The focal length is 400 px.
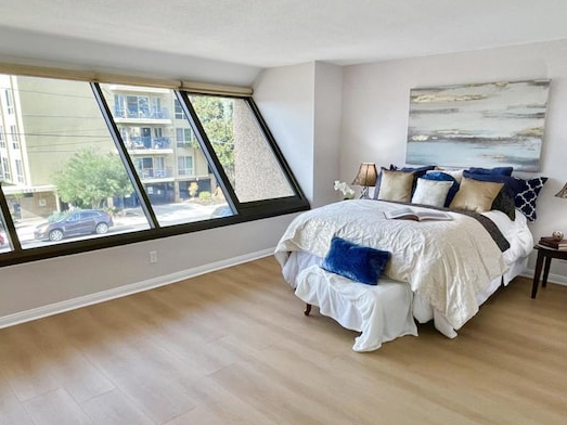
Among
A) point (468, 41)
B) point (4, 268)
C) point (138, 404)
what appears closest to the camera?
point (138, 404)

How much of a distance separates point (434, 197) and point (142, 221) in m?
2.93

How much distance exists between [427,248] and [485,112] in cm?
213

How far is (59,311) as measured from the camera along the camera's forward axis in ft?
11.3

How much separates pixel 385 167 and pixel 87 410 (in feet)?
13.1

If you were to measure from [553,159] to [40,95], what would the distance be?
486cm

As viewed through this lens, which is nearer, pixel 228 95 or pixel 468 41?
pixel 468 41

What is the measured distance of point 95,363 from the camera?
2652 millimetres

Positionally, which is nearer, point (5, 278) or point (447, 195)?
point (5, 278)

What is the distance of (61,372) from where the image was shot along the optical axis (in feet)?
8.40

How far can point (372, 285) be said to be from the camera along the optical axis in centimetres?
283

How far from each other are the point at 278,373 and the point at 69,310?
2.06 m

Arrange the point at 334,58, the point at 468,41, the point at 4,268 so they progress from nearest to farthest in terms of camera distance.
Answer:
1. the point at 4,268
2. the point at 468,41
3. the point at 334,58

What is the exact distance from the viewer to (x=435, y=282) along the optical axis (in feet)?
8.99

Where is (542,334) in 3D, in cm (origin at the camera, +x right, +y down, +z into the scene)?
(196, 92, 289)

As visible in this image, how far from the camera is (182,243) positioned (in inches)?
166

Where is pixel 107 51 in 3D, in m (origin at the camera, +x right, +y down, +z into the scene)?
(-1.67, -1.53, 3.95)

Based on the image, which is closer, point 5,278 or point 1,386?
point 1,386

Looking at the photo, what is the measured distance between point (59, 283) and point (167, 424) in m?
1.97

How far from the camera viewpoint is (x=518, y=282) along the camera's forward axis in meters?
3.96

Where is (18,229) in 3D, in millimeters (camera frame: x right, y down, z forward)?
(-2222, 146, 3446)

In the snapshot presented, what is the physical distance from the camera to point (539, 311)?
3271 mm

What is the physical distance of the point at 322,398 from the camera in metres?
2.23
